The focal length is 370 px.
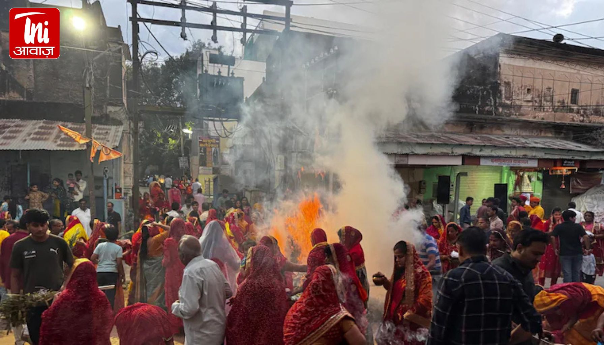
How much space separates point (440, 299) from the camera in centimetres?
261

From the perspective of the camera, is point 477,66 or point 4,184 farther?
point 477,66

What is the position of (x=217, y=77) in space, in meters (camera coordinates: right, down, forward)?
(-4.44, -4.98, 19.42)

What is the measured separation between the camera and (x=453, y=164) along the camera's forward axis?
1182 cm

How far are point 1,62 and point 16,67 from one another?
2.41 feet

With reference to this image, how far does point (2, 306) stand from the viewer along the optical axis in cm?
400

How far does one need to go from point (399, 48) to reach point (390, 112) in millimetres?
2011

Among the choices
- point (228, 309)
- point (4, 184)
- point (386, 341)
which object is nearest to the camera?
point (386, 341)

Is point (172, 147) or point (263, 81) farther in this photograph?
point (172, 147)

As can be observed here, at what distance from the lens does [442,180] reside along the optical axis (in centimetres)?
1364

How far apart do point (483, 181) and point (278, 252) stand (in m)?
12.2

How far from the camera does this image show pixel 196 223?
891 cm

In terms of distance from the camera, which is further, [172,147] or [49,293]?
[172,147]

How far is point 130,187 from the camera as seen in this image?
64.1 ft

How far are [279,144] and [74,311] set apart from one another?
14268mm

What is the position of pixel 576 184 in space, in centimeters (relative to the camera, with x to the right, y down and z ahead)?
(1125, 48, 1514)

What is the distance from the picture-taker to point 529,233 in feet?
10.0

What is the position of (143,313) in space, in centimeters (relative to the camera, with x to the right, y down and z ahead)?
(-139, 124, 323)

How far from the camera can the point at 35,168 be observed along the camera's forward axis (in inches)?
539

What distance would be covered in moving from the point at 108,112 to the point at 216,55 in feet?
23.9

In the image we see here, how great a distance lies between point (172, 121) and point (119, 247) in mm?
24902

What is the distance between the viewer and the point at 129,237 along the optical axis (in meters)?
11.4

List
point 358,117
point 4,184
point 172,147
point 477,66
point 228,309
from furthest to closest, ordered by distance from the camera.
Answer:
point 172,147 > point 477,66 > point 4,184 > point 358,117 > point 228,309
